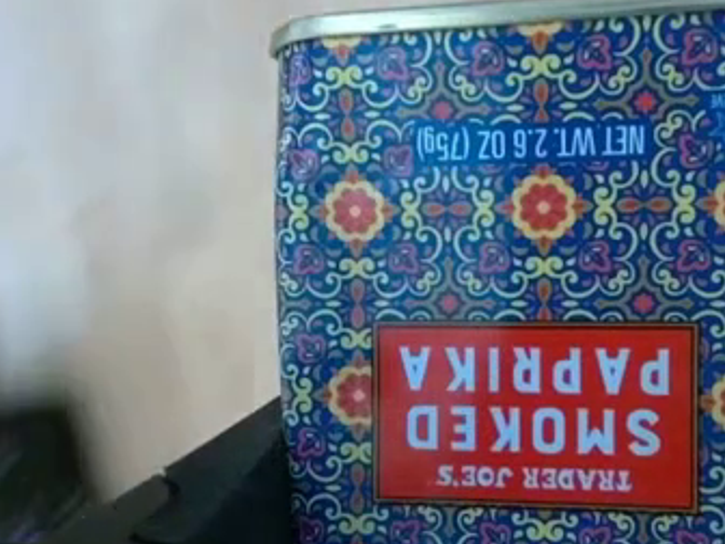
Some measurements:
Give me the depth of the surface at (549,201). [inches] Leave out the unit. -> 2.9
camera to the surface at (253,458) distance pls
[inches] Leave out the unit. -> 3.2
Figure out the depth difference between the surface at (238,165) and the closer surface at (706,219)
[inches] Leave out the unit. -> 6.4
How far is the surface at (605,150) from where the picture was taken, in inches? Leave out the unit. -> 2.8
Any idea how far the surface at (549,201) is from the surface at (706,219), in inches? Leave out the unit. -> 0.7
